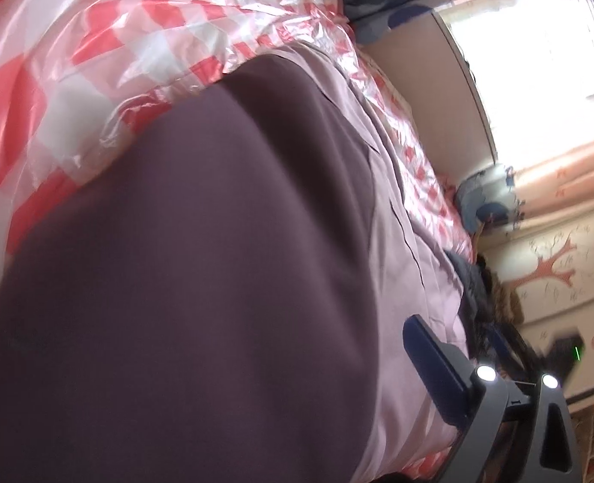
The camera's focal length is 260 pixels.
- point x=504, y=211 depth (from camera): 1186 mm.
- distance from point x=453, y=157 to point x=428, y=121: 271 mm.
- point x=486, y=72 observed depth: 880 mm.
